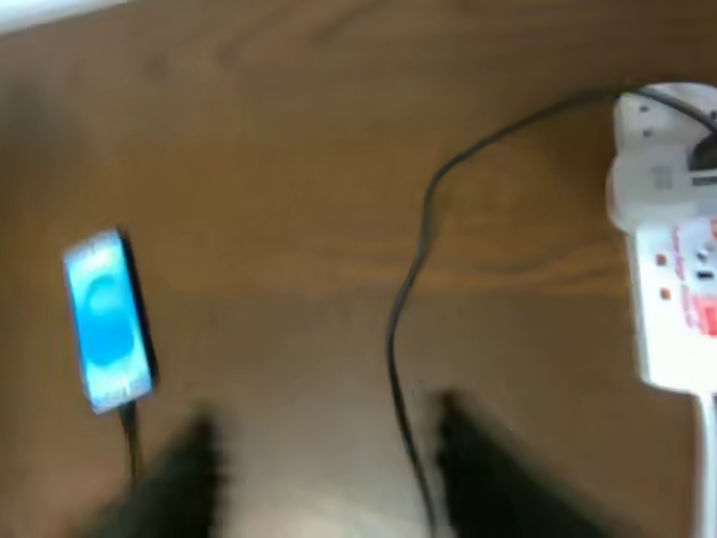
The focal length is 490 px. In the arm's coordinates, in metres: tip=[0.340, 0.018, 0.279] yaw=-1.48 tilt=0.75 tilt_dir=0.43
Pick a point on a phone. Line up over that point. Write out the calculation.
Phone: pixel (117, 356)
Spot straight below the gripper: (432, 412)
Gap right in the image: about -0.284 m
Gap up in the image: about 0.047 m
Image right, in the arm's axes = (cos(yaw), sin(yaw)) = (cos(-1.48), sin(-1.48)) = (0.091, -0.996)
Image up, in the arm's axes = (-sin(yaw), cos(yaw)) = (0.996, 0.091)
Move = gap right * image right + gap up * image up = -0.284 * (0.091, -0.996) + 0.047 * (0.996, 0.091) = (0.021, 0.287) m
Target = tip + move = (0.340, 0.018) + (0.021, 0.287) = (0.361, 0.305) m
Length of the move = sqrt(0.021^2 + 0.287^2) = 0.288 m
Lined up before the move (within 0.02 m)? 0.288 >= 0.02, so no
